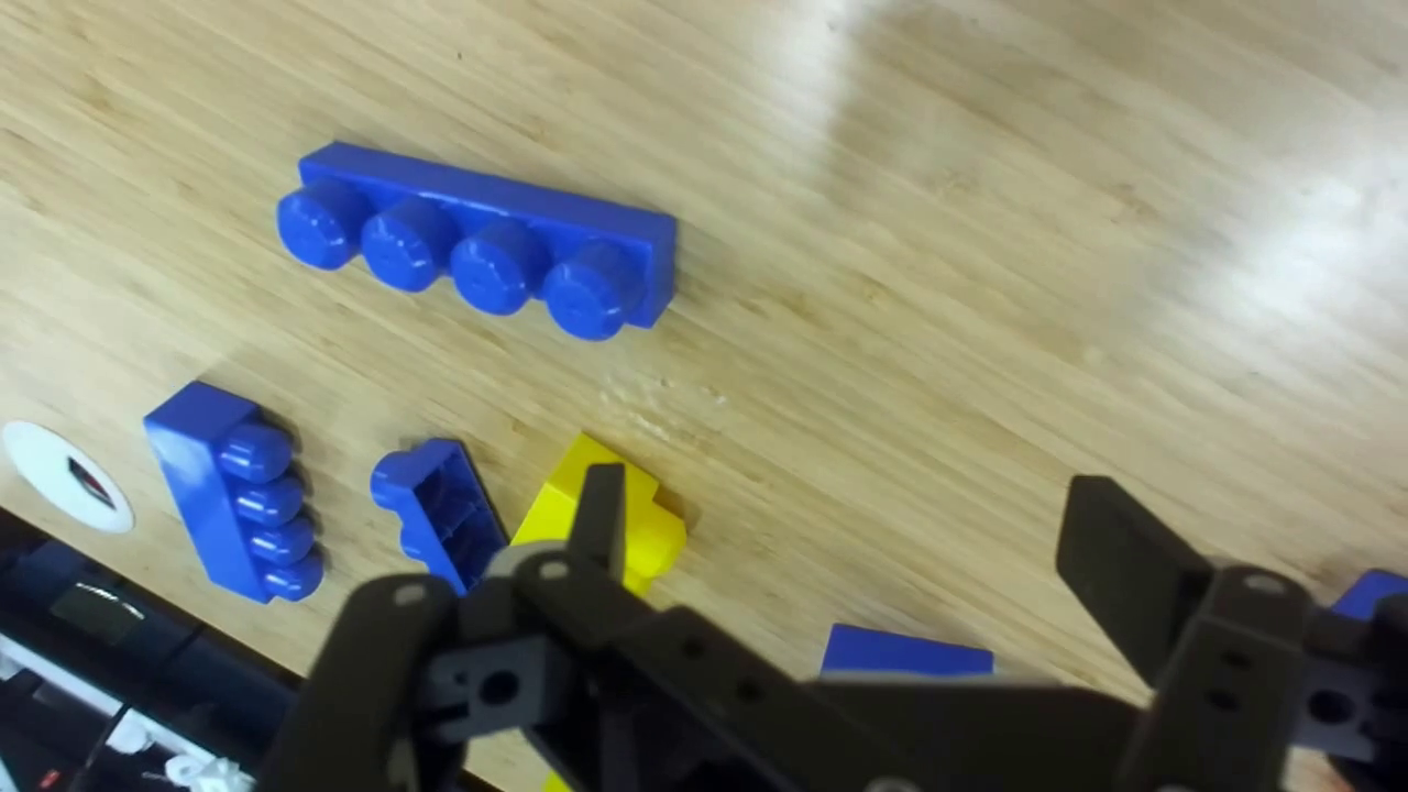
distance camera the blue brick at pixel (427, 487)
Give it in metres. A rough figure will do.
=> 0.35 m from the camera.
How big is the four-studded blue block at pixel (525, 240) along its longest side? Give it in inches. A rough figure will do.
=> Around 5 in long.
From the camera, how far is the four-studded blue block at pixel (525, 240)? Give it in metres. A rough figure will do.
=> Roughly 0.25 m from the viewpoint.
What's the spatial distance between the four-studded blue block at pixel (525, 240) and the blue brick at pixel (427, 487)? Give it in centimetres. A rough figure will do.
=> Somewhere around 14 cm.
